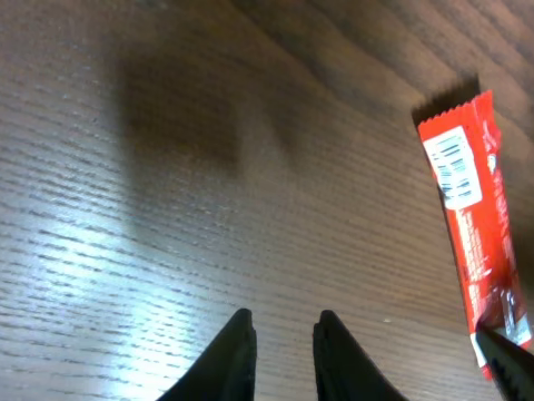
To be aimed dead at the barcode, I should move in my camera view up.
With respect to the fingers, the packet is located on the right.
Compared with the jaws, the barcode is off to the right.
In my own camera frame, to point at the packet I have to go up.
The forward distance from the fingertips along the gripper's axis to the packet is 2.9 inches.
